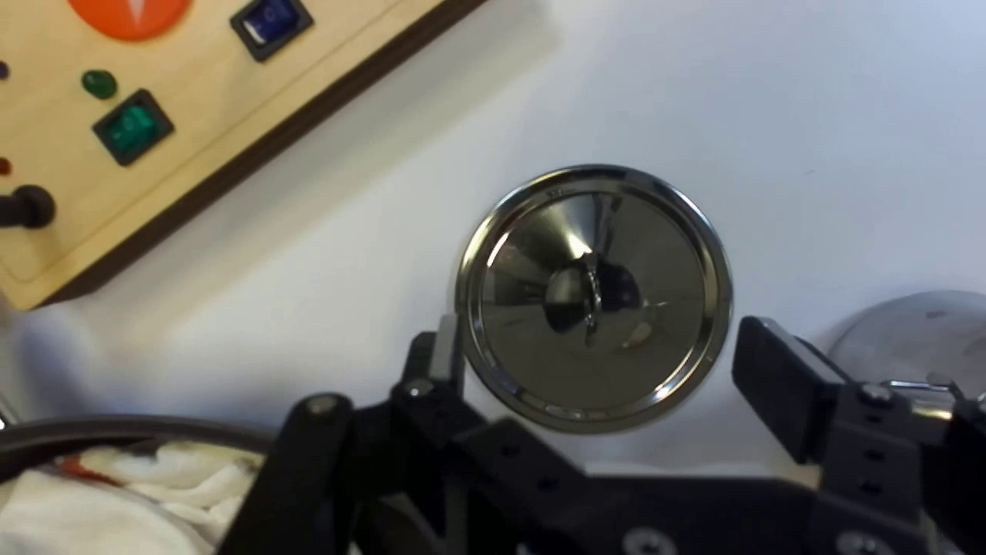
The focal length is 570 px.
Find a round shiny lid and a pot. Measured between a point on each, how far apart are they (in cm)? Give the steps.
Round shiny lid: pixel (662, 340), depth ≈ 19.7 cm
Pot: pixel (916, 340), depth ≈ 17.4 cm
Difference across the image ≈ 7.1 cm
Depth difference = 19.7 - 17.4 = 2.3 cm
Straight-line distance = √(difference across the image² + depth difference²) = √(7.1² + 2.3²) = 7.5 cm
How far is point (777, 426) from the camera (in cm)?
14.2
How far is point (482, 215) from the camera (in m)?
0.205
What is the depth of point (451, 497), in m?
0.102
